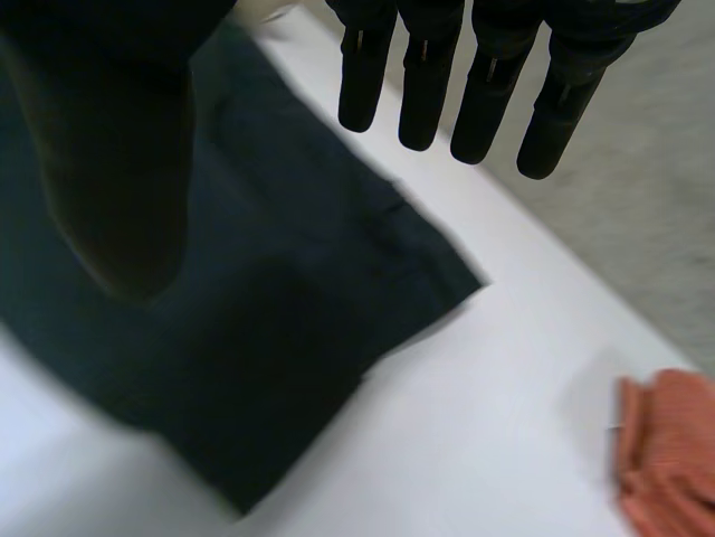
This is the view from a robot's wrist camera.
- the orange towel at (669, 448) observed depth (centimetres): 30.6
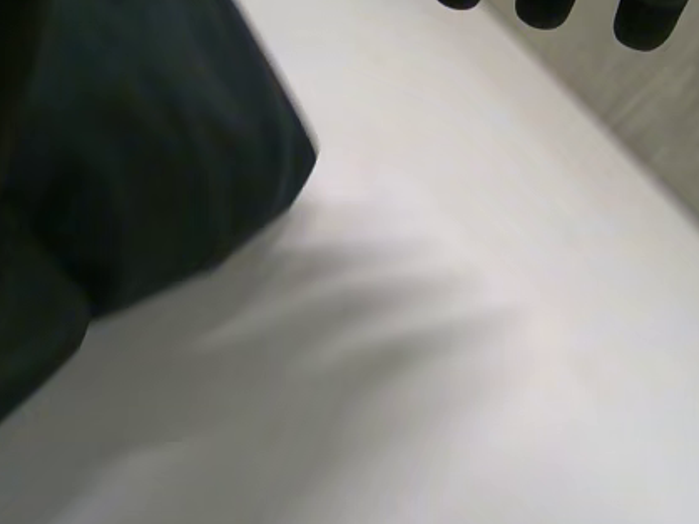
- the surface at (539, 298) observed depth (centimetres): 33.8
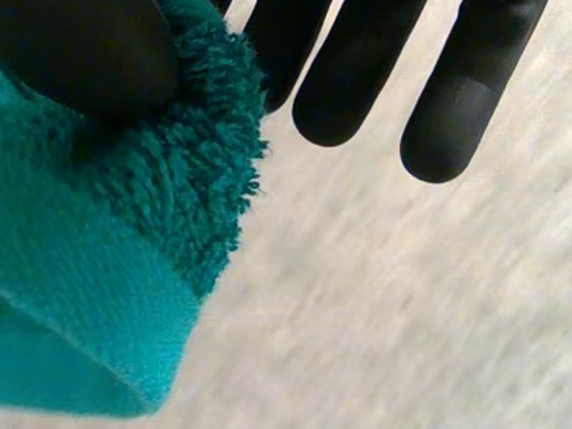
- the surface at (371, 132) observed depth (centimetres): 61.3
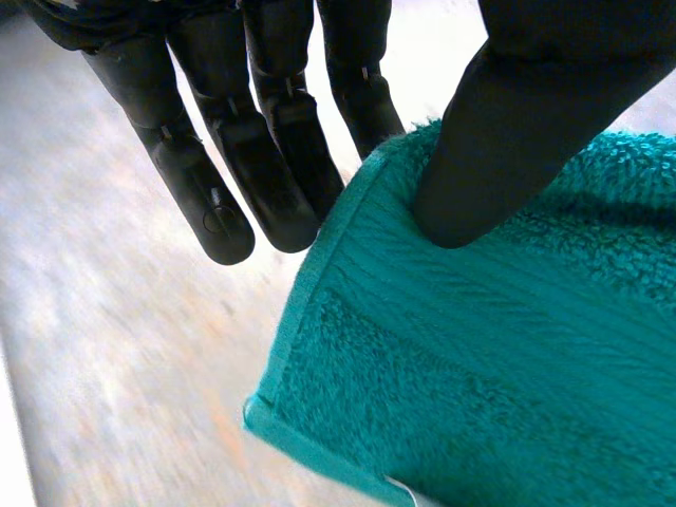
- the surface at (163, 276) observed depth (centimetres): 61.7
